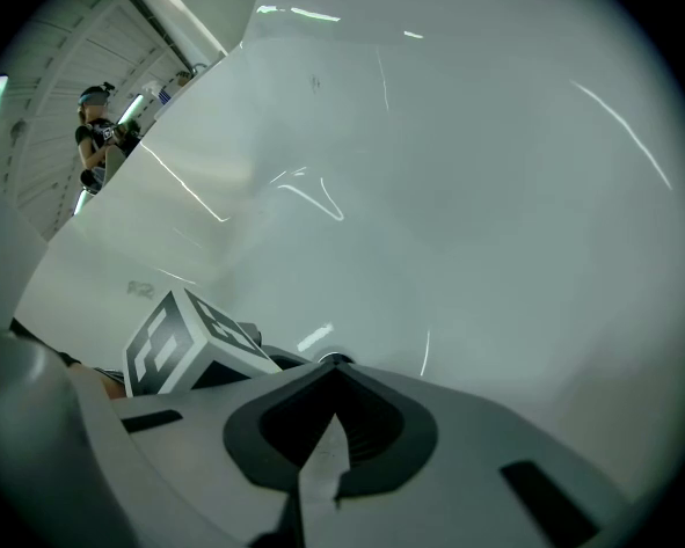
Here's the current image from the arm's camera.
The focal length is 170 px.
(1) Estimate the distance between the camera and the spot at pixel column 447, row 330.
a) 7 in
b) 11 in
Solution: a) 7 in
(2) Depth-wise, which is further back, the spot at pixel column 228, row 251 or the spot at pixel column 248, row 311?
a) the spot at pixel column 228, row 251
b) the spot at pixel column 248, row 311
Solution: a) the spot at pixel column 228, row 251
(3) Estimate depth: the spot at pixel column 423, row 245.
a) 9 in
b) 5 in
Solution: a) 9 in
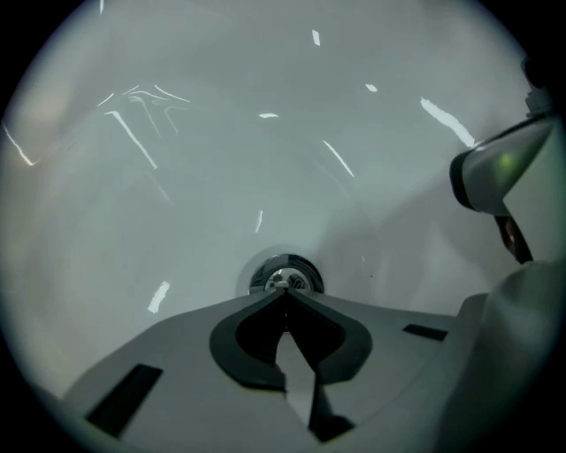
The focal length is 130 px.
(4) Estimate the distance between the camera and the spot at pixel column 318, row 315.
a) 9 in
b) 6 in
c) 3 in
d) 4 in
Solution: c) 3 in
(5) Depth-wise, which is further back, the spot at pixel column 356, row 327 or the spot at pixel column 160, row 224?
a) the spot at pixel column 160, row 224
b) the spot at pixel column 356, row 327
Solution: a) the spot at pixel column 160, row 224
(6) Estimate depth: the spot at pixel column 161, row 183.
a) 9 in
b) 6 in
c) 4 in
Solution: c) 4 in
